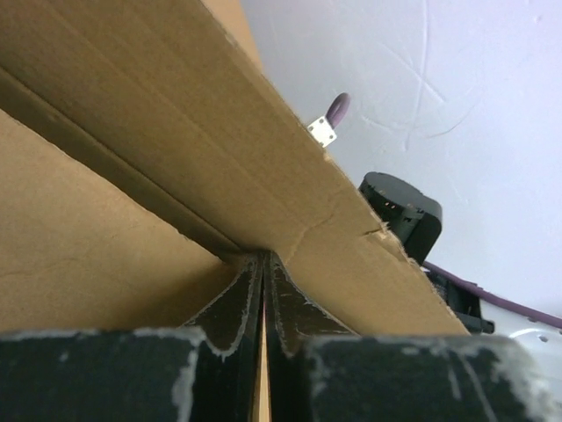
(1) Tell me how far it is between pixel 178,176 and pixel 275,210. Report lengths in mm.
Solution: 34mm
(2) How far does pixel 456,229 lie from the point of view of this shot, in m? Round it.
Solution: 0.60m
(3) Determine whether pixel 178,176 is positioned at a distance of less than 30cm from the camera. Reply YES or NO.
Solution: YES
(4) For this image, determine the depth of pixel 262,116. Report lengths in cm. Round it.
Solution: 10cm
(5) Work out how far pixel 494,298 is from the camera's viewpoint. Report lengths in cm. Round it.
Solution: 32cm
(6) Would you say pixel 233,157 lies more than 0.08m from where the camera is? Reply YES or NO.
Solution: YES
